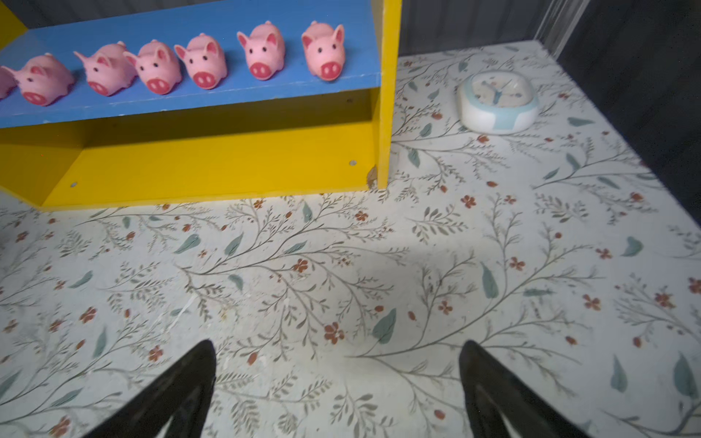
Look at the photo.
closer one (the soft pink pig at <264, 46>, the clock): the soft pink pig
estimated width of the soft pink pig at <264, 46>: 3.3cm
